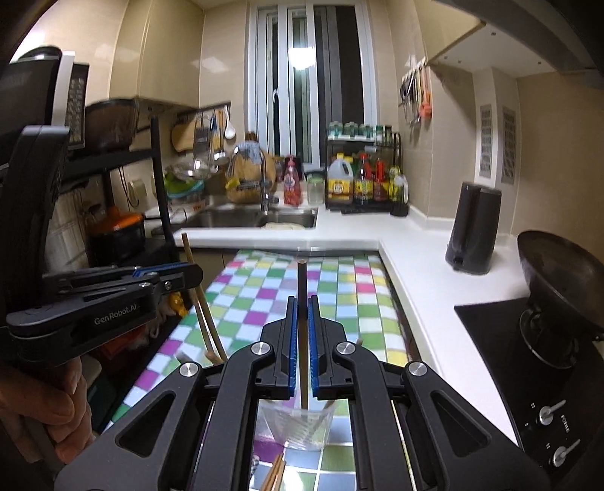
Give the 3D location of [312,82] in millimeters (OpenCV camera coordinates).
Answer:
(67, -992, 1141)

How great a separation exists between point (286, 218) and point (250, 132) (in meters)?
0.588

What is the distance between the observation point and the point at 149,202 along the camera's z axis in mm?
1094

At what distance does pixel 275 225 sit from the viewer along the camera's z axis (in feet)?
3.604

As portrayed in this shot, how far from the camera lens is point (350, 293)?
568 millimetres

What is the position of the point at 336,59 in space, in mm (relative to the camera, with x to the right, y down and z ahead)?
(214, -1137, 1049)

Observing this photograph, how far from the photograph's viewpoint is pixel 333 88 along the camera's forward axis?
1.136m

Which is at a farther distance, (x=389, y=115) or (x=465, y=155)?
(x=389, y=115)

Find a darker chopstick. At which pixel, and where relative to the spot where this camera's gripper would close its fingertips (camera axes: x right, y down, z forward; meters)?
(302, 280), offset (0.000, -0.020, -0.014)

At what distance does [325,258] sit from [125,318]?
71.5 cm

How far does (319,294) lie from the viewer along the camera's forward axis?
57.5 centimetres

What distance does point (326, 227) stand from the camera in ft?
3.002

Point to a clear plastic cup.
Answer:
(298, 423)

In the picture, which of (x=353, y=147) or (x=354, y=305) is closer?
(x=354, y=305)

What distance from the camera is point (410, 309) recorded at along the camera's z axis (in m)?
0.440

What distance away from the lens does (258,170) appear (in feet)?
3.663

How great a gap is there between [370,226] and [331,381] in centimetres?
89.2

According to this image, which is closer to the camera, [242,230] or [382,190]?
[242,230]

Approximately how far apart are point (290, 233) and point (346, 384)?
0.801m
